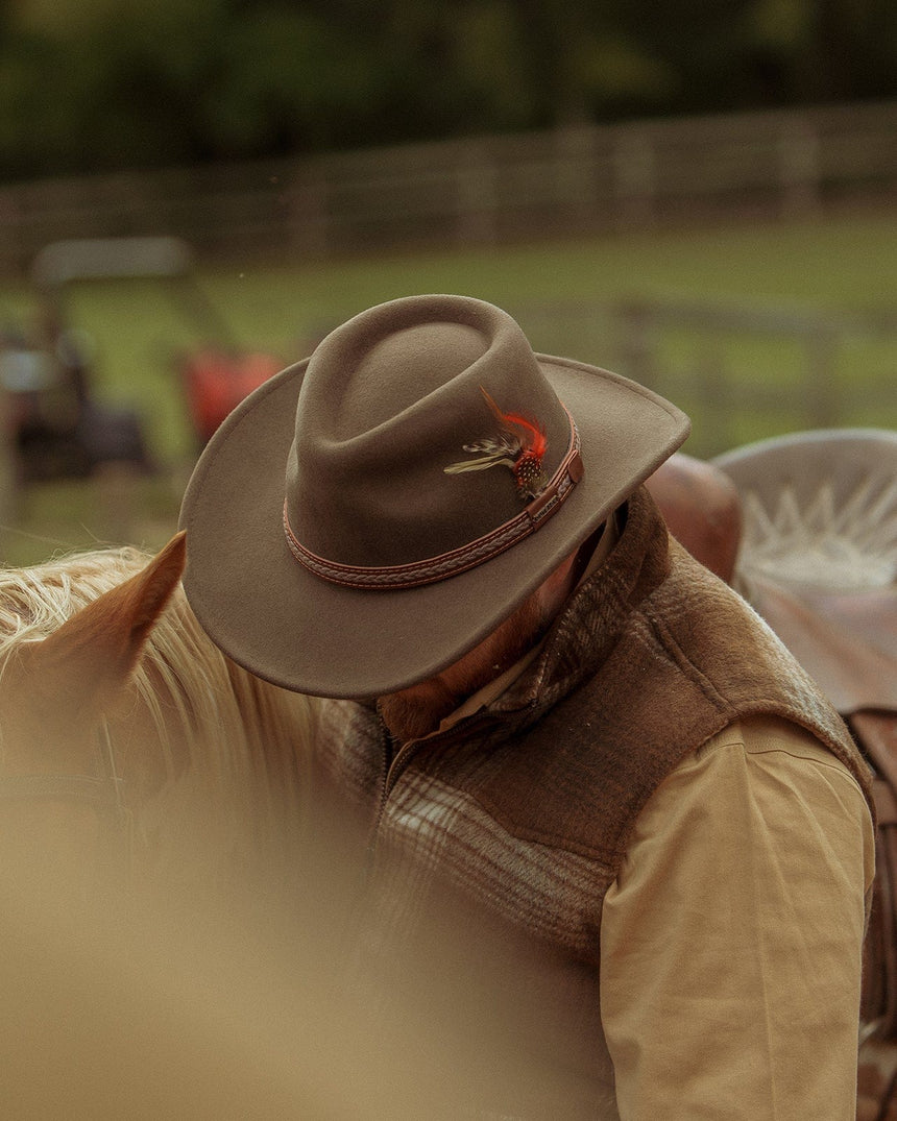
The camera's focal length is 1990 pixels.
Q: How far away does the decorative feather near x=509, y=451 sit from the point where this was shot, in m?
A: 1.221
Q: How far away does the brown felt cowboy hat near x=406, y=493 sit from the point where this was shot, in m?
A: 1.220
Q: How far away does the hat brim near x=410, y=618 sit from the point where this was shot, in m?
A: 1.227
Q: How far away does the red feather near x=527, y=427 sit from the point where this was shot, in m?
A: 1.233
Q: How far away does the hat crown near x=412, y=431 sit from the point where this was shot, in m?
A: 1.206
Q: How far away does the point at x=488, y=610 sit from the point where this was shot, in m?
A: 1.199
